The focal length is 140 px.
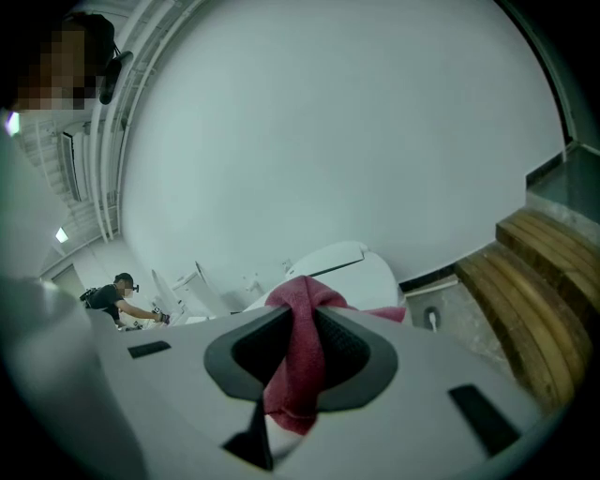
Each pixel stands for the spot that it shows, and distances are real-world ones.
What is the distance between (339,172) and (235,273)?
1006mm

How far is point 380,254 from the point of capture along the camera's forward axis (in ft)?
2.203

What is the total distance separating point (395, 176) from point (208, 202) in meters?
1.080

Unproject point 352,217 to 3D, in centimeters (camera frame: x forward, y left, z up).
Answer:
(63.8, -24.3, 9.6)

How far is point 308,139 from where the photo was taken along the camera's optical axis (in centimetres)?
54.8

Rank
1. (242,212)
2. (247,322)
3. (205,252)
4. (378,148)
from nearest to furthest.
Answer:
1. (247,322)
2. (378,148)
3. (242,212)
4. (205,252)

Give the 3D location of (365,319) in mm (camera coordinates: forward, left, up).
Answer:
(78, -40, -51)

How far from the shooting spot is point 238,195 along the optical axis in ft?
2.501

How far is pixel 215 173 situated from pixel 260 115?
432mm

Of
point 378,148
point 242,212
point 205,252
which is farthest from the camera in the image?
point 205,252

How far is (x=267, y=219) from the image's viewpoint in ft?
2.530

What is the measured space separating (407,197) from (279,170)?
0.601 meters

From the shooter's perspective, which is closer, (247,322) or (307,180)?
(247,322)

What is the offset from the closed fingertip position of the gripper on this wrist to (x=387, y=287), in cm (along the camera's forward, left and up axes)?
(20.5, -22.4, -7.0)

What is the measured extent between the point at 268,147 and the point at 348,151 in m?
0.373

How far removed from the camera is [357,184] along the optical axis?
571 mm

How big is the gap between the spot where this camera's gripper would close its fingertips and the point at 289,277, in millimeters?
442

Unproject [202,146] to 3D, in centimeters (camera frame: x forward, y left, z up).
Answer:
(69.3, 62.7, 58.1)

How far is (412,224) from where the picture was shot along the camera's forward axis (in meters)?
0.563

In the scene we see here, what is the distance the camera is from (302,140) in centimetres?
55.6

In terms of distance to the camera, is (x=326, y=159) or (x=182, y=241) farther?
(x=182, y=241)

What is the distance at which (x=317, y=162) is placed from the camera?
1.907 ft

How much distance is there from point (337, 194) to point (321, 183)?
9.2cm

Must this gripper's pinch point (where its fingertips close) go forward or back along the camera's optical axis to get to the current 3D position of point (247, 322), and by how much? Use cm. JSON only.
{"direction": "back", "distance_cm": 3.4}

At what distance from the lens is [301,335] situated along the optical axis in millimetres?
91

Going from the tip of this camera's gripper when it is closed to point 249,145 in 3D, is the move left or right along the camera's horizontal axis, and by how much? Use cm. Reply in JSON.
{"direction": "left", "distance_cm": 25.6}

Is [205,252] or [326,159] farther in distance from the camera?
[205,252]
